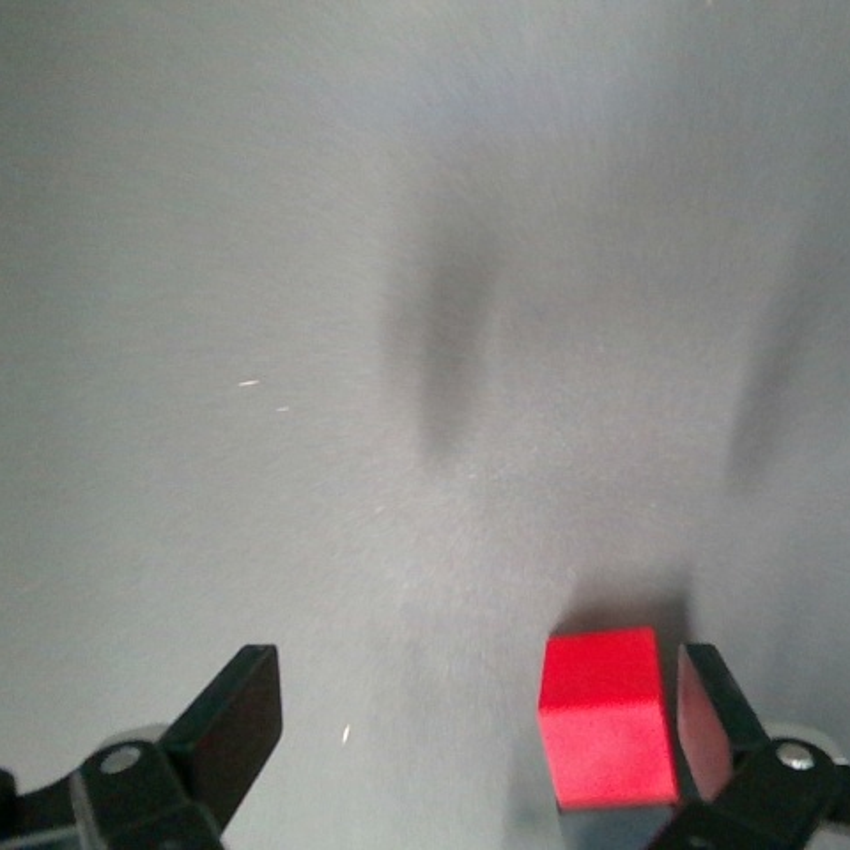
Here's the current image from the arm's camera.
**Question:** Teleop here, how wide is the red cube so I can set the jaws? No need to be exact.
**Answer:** roughly 35 mm

